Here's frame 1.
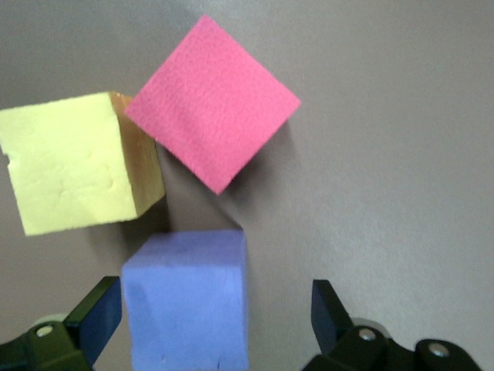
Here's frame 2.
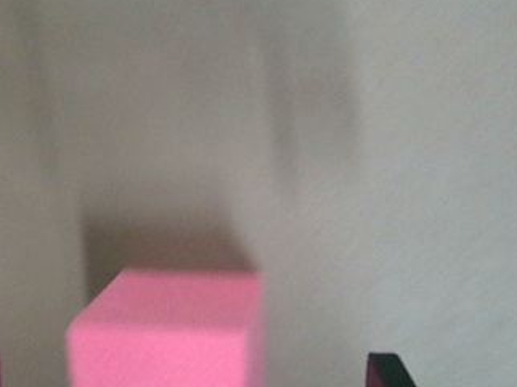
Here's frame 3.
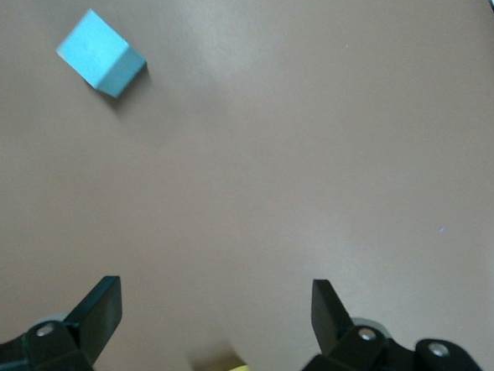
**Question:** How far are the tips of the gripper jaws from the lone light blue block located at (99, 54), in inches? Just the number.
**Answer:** 11.8

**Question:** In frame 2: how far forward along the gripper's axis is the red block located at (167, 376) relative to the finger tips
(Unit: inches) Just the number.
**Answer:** 0.9

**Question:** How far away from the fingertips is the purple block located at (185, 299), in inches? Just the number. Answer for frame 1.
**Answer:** 0.6

